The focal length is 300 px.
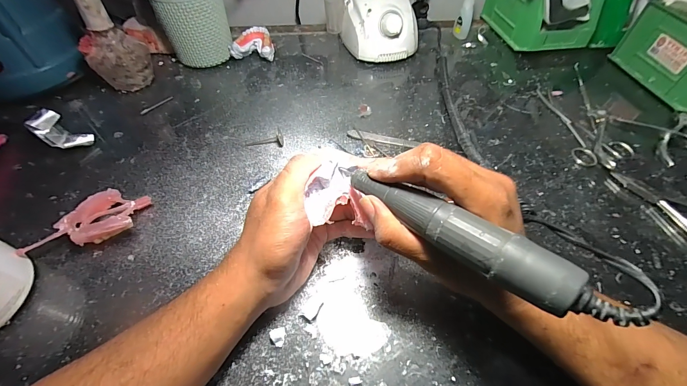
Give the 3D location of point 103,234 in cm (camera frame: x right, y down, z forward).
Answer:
(-21.4, 3.7, 27.0)

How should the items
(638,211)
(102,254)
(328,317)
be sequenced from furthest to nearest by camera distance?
(638,211) → (102,254) → (328,317)

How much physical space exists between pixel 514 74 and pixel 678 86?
20.1 centimetres

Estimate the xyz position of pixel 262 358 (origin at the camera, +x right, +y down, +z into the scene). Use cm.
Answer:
(-6.1, 12.4, 22.7)

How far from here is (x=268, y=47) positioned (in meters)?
0.466

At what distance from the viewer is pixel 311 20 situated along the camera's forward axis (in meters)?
0.574

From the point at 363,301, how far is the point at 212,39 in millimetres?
421

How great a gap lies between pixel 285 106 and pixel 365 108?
110 millimetres

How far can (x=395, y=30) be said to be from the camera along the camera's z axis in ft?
1.444

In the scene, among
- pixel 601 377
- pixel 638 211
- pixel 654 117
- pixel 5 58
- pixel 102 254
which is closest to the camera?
pixel 601 377

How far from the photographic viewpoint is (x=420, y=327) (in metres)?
0.240

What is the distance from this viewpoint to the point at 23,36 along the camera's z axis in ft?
1.247

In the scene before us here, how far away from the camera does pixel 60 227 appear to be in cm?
27.1

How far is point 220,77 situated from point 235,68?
0.030 metres

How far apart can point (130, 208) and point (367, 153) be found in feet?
0.820

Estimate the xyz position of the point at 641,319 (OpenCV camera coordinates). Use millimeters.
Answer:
(122, 52, 124)

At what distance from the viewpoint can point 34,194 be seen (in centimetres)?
31.8

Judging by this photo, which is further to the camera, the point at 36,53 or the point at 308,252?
the point at 36,53

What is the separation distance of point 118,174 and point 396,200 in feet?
1.042

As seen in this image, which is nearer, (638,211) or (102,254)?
(102,254)

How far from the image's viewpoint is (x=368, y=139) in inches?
14.49

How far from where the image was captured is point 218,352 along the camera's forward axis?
193 mm
